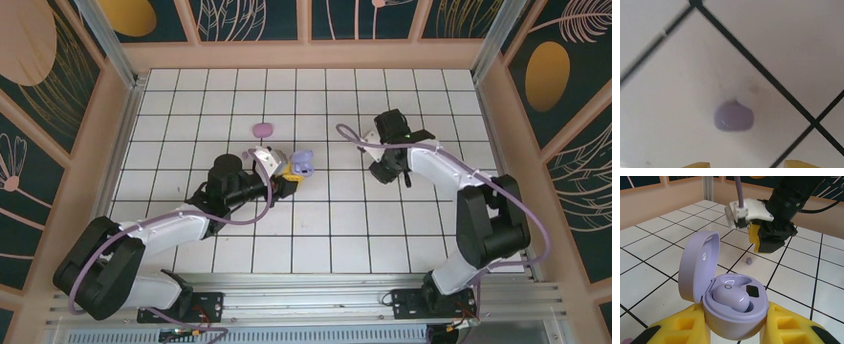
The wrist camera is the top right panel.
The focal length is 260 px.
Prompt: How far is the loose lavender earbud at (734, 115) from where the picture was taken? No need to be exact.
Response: 15 cm

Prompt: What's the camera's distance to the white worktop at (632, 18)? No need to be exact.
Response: 12 cm

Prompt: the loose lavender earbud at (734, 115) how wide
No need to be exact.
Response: 2 cm

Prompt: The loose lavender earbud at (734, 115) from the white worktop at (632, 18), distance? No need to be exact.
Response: 7 cm

